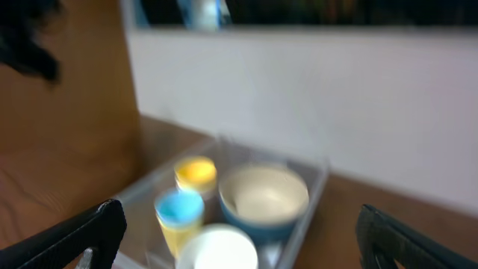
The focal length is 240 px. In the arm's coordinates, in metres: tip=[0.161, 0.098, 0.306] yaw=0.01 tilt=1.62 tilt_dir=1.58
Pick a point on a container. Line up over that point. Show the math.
Container: at (143, 246)
Spot straight below the gripper: below the picture
Gap right in the picture: about -0.186 m
Gap up in the picture: about 0.263 m
Picture right, in the arm's axes = (cos(yaw), sin(yaw)) = (cos(0.01), sin(0.01)) = (1.000, 0.010)
Picture up, in the arm's axes = (-sin(yaw), cos(yaw)) = (-0.010, 1.000)
Move = gap right * picture right + gap up * picture up = -0.186 * (1.000, 0.010) + 0.263 * (-0.010, 1.000) = (-0.189, 0.261) m
Goal = tip + move = (0.161, 0.098) + (-0.189, 0.261) = (-0.028, 0.359) m
Length of the move = sqrt((-0.189)^2 + 0.261^2) = 0.322 m
Lined up before moving (within 0.02 m)? 0.322 >= 0.02, so no
